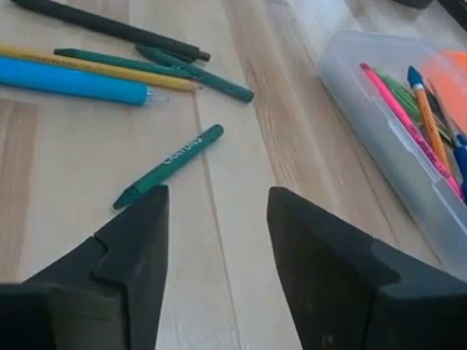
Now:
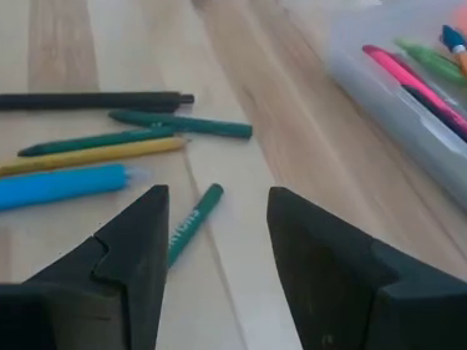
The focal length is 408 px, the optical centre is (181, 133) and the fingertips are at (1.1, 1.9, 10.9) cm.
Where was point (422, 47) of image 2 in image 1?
[392, 78]
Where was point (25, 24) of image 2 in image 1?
out of view
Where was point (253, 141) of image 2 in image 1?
[251, 106]
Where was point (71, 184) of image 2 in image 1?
[100, 86]
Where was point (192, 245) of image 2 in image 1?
[191, 163]
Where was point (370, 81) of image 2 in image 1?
[354, 86]
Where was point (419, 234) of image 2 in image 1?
[364, 209]
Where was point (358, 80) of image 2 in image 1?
[343, 84]
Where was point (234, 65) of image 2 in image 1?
[245, 45]
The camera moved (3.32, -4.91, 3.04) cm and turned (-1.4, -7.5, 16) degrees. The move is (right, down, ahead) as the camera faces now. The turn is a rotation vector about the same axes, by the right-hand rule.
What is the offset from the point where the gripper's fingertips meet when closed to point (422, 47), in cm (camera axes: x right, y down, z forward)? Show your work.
In image 1: (392, 78)
Lens distortion: small
With the camera's turn undone = (392, 78) rotated by (1.4, 7.5, -16) degrees = (438, -6)
Disparity in y = -6 - 47 = -53 px
Pixels from centre = -6 - 133 = -139 px
Depth = (focal length * move down - pixels from centre * move ahead) / disparity = (408 * (-4.91) - (-139) * 3.04) / (-53) = (-2003.28 - (-422.56)) / (-53) = -1580.72 / (-53) = 29.8 cm
Right of the camera: about 17.8 cm
Down from the camera: about -6.3 cm
Offset = (right, down, depth) - fingertips = (17.8, -6.3, 29.8) - (1.1, 1.9, 10.9) = (16.7, -8.2, 18.9) cm
Between the fingers? no
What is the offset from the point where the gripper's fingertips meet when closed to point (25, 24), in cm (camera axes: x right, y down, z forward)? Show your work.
In image 1: out of view, so can't triangulate
Depth: about 31.5 cm
Right of the camera = (x - centre x) * depth / focal length = (25 - 181) * 31.5 / 408 = -12.0 cm
Down from the camera = (y - centre y) * depth / focal length = (24 - 133) * 31.5 / 408 = -8.4 cm
Offset = (right, down, depth) - fingertips = (-12.0, -8.4, 31.5) - (1.1, 1.9, 10.9) = (-13.1, -10.3, 20.6) cm
Between the fingers? no
